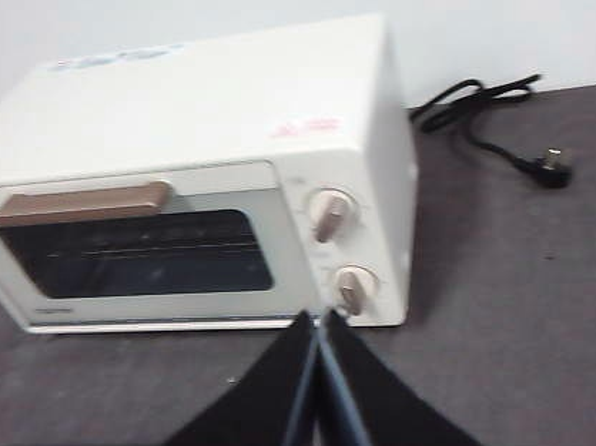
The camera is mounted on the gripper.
Input: By how much, and which way, is the oven off to the side of the gripper (cm)?
Output: left: 8.7 centimetres
Input: How far past the fingertips, in the pointing direction, is the oven (cm)?
Output: about 31.3 centimetres
